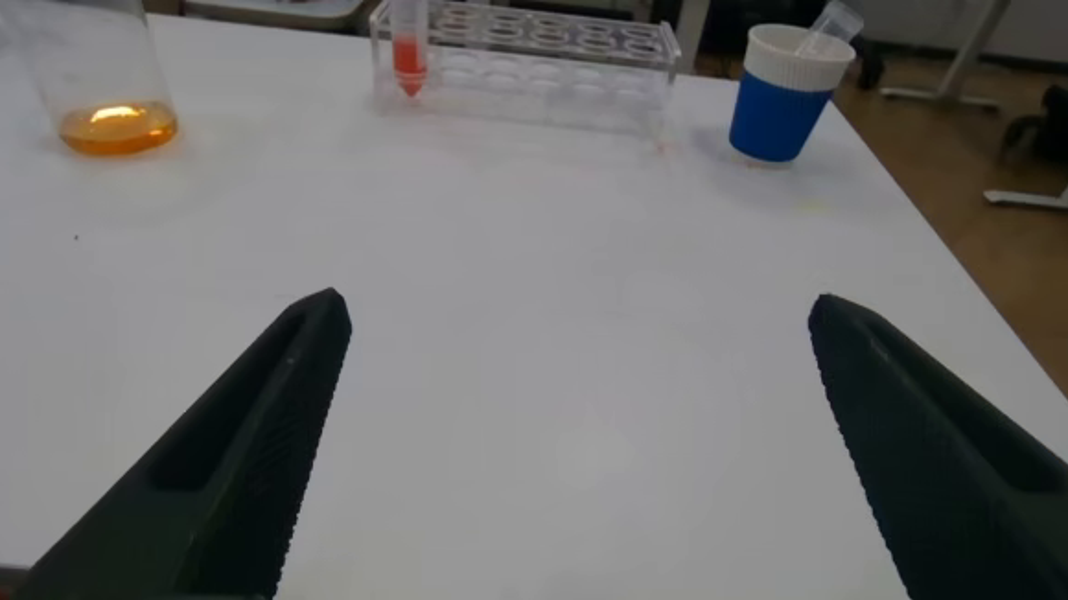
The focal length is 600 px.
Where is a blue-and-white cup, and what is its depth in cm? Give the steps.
Location: (790, 80)
Edges: (739, 86), (825, 103)
Size in the image = sqrt((825 - 739)^2 + (103 - 86)^2) = 88 px
True size ≈ 6.5 cm
Depth = focal length * true size / size in the image = 600 * 6.5 / 88 = 44.3 cm
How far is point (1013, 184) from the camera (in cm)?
218.6
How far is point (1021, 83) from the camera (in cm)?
305.9
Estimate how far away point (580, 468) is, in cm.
26.9
